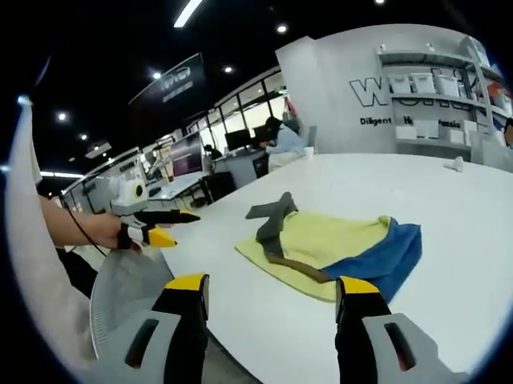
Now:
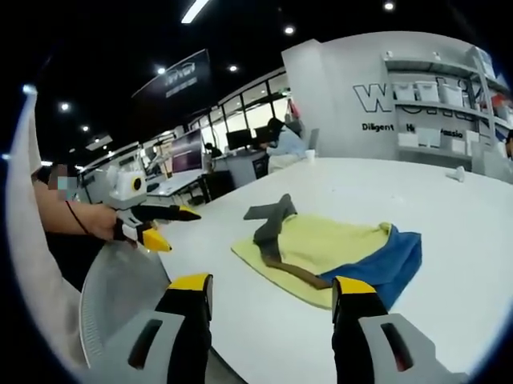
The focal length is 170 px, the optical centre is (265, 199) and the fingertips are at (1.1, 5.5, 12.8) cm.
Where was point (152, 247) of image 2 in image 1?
[159, 245]
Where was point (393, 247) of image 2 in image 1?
[392, 240]
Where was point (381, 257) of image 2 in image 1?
[381, 249]
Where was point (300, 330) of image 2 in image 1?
[304, 324]
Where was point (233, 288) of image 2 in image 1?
[238, 285]
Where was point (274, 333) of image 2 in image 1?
[279, 327]
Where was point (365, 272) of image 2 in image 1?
[365, 265]
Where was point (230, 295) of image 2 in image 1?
[235, 292]
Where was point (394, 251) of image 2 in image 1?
[394, 243]
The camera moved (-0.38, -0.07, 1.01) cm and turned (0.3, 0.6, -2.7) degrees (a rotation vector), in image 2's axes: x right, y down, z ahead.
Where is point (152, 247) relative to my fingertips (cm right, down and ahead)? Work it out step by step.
In image 1: (159, 245)
Lens distortion: too large to triangulate
Depth ≈ 20.3 cm
Right of the camera ≈ -16.6 cm
Down from the camera ≈ 7.0 cm
Offset = (right, down, depth) - fingertips = (-16.6, 7.0, 20.3) - (1.1, 5.5, 12.8) = (-17.7, 1.5, 7.5) cm
Would closing now pinch that exact spot? no
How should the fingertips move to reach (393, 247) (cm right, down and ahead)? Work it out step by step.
In image 1: (392, 240)
Lens distortion: too large to triangulate
Depth ≈ 24.8 cm
Right of the camera ≈ 24.3 cm
Down from the camera ≈ 9.1 cm
Offset = (right, down, depth) - fingertips = (24.3, 9.1, 24.8) - (1.1, 5.5, 12.8) = (23.2, 3.6, 12.0) cm
Would closing now pinch that exact spot? no
